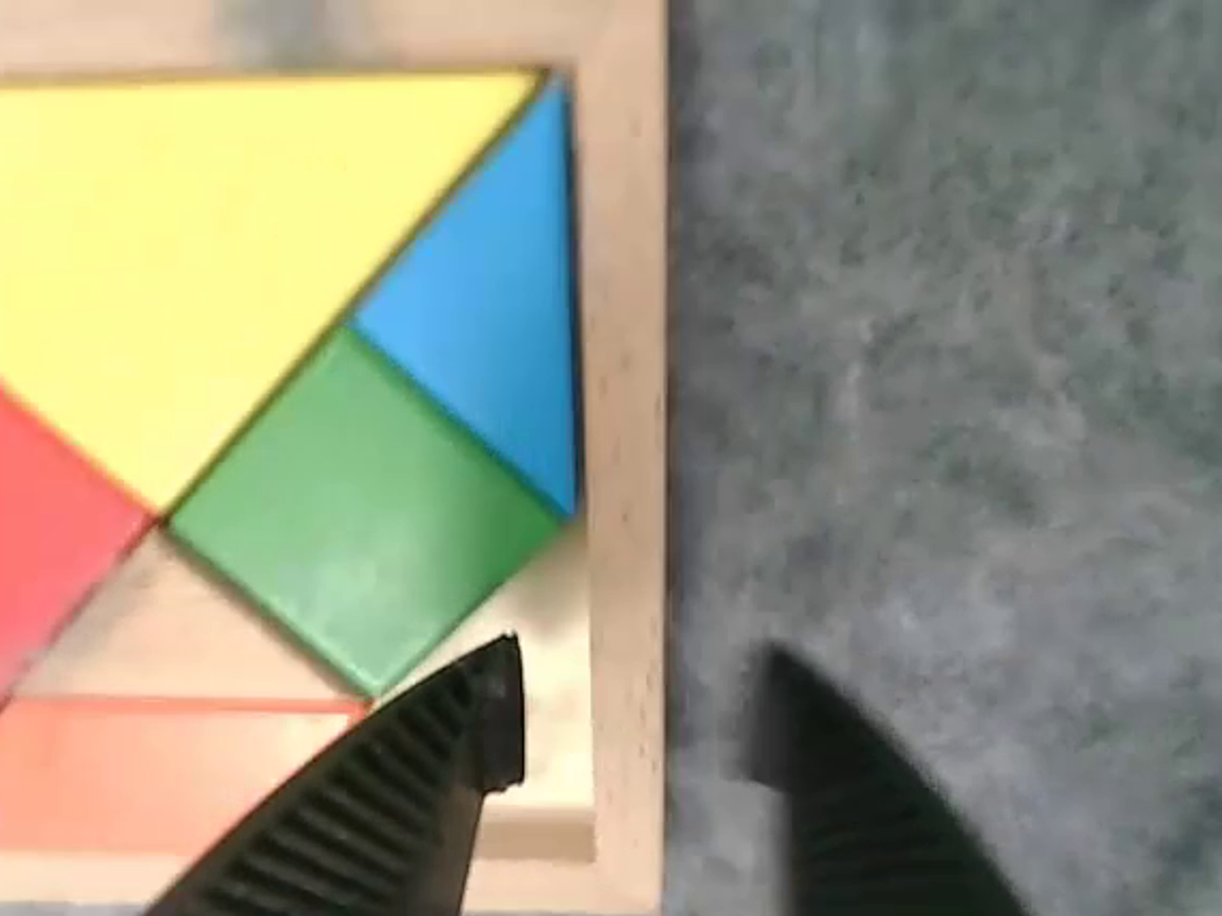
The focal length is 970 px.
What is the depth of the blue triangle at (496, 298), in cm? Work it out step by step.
True size ≈ 2.7 cm
Endpoints: (364, 300), (574, 298)
Size in pixels = sqrt((574 - 364)^2 + (300 - 298)^2) = 210 px
Depth = focal length * true size / size in pixels = 970 * 2.7 / 210 = 12.5 cm
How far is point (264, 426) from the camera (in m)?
0.129
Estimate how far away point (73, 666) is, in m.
0.145
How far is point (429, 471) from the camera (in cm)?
12.9
